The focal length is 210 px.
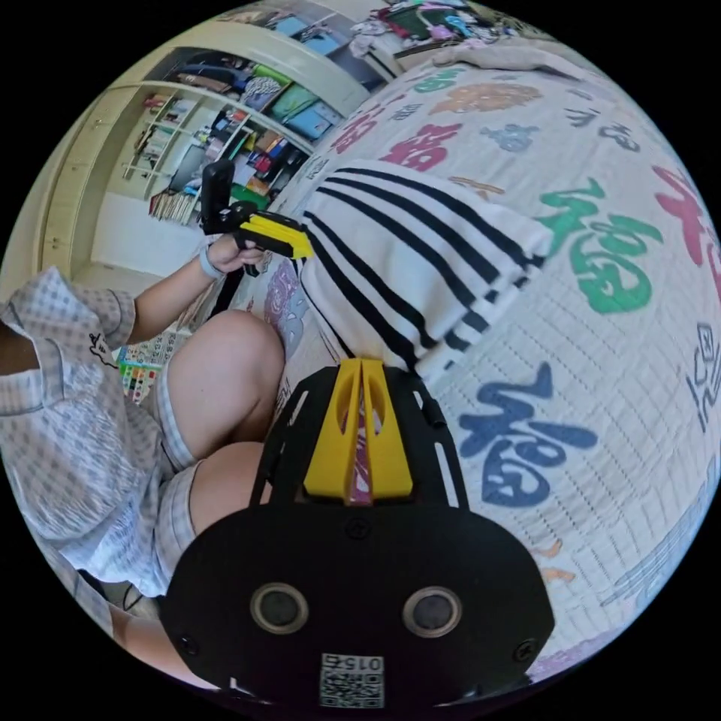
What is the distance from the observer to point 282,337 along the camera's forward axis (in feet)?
0.976

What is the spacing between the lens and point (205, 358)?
0.227 meters

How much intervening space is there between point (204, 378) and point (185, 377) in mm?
32

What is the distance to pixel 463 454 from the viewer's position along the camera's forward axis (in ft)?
0.370

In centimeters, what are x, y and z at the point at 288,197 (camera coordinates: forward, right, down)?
(41.2, -17.6, -41.9)

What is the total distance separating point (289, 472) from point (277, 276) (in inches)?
13.75

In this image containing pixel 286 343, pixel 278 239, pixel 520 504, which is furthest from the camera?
pixel 286 343

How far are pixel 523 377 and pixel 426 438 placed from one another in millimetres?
72

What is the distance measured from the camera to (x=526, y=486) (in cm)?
8.6

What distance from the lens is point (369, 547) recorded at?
0.040m

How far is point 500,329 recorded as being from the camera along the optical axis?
107 millimetres

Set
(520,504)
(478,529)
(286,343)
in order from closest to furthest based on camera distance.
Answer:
(478,529), (520,504), (286,343)

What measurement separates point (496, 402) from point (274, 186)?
2632 mm

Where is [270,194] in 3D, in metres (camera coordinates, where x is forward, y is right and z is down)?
(1.705, -0.941, -1.827)

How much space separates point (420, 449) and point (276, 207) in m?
0.664

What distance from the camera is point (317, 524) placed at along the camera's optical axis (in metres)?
0.045

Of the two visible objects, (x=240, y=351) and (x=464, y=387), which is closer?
(x=464, y=387)

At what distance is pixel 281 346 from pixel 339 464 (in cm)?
25.3

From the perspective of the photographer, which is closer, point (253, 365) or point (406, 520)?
point (406, 520)

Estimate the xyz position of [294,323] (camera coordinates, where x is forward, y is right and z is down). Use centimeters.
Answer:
(27.2, -8.6, -5.7)

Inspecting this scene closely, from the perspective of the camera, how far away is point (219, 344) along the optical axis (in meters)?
0.232

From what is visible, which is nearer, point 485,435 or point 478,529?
point 478,529

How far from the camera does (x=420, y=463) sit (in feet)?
0.214
